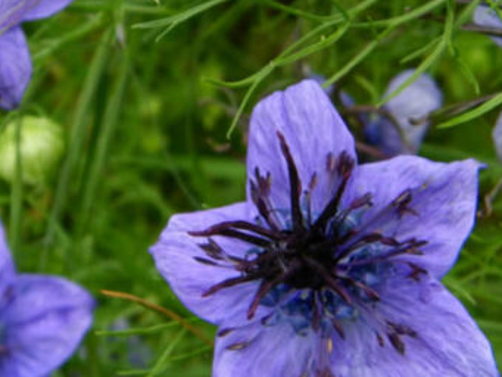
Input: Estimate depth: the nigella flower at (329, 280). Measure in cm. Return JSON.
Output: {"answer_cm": 26.0}
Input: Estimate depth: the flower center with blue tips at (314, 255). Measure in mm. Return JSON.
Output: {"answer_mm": 265}
